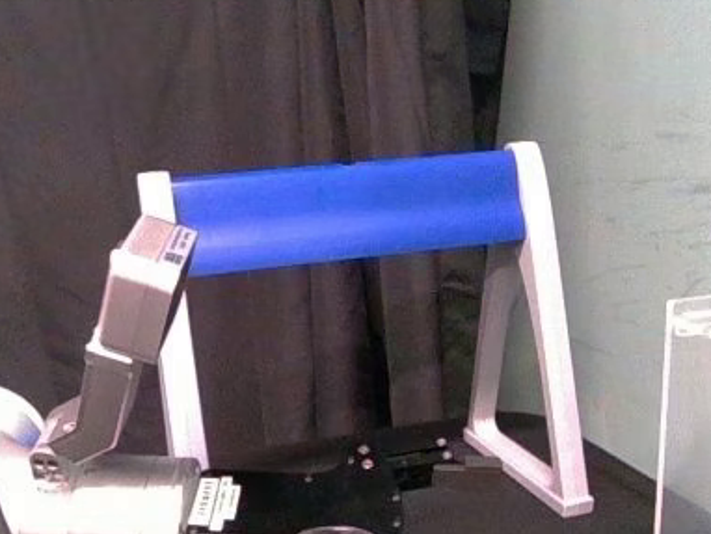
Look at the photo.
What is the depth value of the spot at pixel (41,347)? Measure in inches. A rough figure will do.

That's 45 in.

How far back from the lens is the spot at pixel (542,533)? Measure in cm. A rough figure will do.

53 cm from the camera.

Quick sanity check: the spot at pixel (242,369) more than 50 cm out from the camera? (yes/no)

Yes.

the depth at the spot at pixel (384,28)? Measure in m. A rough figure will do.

Estimated at 0.86 m.

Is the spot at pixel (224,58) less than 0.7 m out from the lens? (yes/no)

No.

